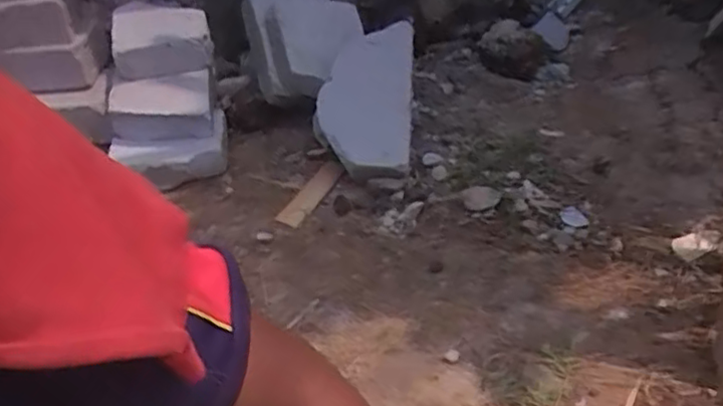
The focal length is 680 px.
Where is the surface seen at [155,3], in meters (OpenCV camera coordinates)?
(-0.467, -0.451, 1.535)

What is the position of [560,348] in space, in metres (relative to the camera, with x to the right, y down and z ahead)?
(0.286, 0.208, 0.972)

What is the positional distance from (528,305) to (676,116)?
2.181 ft

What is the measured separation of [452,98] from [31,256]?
4.724 feet

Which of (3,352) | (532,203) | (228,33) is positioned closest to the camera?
(3,352)

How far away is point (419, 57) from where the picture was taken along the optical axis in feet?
5.746

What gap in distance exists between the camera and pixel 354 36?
150.1cm

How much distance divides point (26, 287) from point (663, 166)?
1.346 meters

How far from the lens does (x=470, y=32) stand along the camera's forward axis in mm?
1680

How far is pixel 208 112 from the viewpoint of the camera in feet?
4.682

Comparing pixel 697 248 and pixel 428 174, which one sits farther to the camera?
pixel 428 174

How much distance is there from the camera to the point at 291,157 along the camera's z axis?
1486 mm

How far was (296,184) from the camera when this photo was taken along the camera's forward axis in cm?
140.3

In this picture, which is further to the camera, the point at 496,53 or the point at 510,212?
the point at 496,53

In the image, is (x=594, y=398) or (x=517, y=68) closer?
(x=594, y=398)

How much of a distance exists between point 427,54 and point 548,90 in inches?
12.95

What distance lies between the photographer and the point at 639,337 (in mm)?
1000

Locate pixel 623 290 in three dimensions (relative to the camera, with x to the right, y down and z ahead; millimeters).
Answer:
(418, 140, 1083)

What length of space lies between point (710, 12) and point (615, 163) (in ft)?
1.667

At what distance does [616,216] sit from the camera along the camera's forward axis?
4.073 feet

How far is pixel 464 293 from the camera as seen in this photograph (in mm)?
1080

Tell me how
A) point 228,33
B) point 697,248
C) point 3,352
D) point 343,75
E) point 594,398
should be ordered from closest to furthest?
point 3,352 → point 594,398 → point 697,248 → point 343,75 → point 228,33

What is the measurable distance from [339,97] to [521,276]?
601 mm
